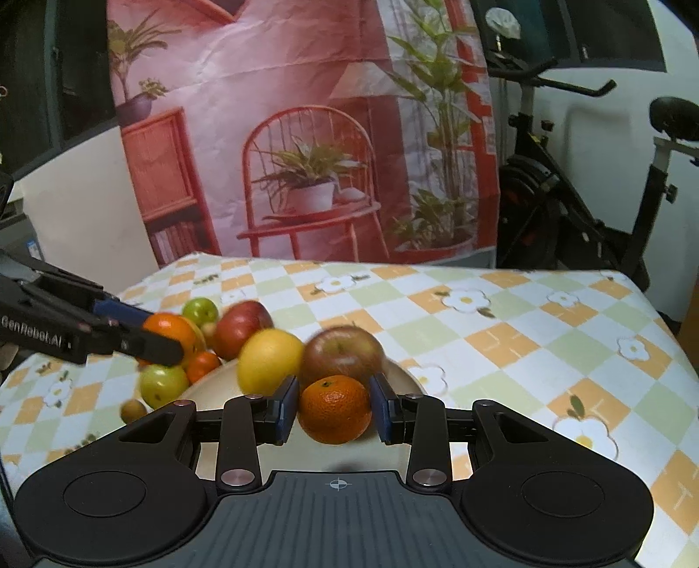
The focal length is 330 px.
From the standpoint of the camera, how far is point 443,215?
1.085 metres

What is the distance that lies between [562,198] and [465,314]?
94.8cm

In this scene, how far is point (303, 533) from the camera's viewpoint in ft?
0.140

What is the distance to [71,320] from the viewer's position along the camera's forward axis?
0.117 meters

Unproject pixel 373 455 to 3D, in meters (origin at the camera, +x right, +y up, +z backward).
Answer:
(0.025, -0.095, -0.192)

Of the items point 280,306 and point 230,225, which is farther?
point 230,225

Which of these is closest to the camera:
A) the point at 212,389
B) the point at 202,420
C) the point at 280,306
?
the point at 202,420

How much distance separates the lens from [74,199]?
963mm

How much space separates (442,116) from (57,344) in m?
1.158

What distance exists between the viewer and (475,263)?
120.8 centimetres

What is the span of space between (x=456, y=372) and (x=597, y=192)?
4.138 ft

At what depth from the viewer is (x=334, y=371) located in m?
0.203

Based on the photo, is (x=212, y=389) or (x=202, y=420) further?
(x=212, y=389)

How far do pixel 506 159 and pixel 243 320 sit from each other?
1254mm

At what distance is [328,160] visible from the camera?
91.4cm

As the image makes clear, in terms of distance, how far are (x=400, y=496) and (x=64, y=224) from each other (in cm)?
151.4

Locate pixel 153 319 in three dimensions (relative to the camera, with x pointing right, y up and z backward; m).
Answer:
(-0.121, -0.009, -0.195)

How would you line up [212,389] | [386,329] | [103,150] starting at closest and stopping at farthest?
1. [212,389]
2. [386,329]
3. [103,150]

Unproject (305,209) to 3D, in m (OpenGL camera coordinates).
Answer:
(-0.086, 0.292, -0.964)

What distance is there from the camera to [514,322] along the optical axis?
0.974 ft

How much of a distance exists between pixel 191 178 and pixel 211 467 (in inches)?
34.20

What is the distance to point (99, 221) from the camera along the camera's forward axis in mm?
1038
